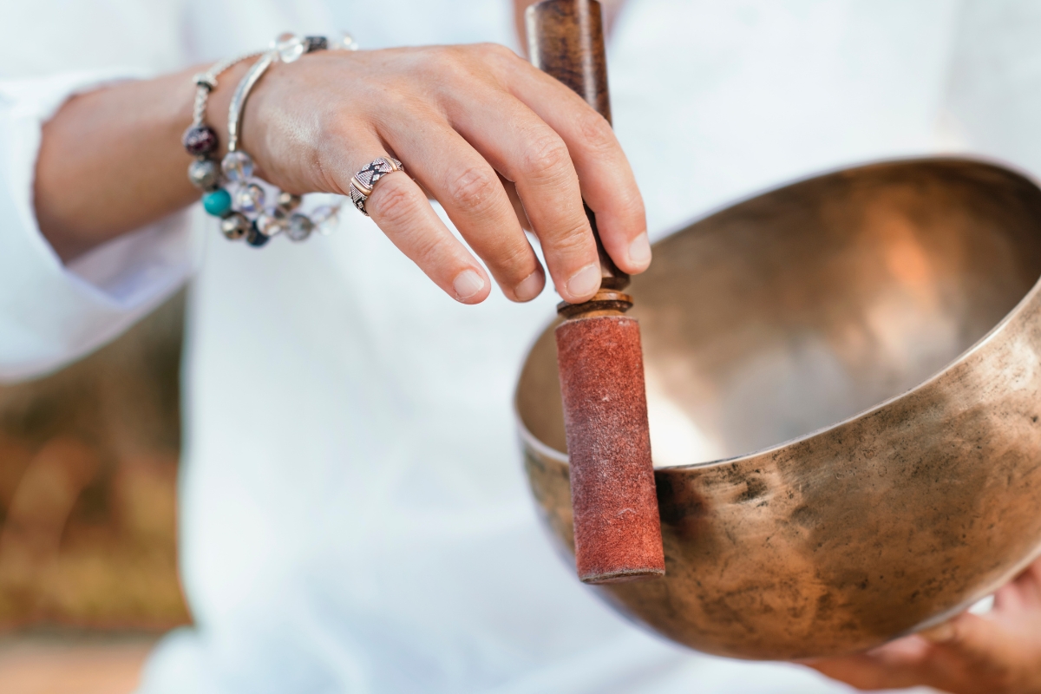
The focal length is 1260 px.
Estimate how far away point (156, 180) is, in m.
0.463
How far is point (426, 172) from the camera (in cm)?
33.8
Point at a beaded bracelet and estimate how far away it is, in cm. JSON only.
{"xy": [238, 163], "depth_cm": 40.3}
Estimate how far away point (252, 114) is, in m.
0.393
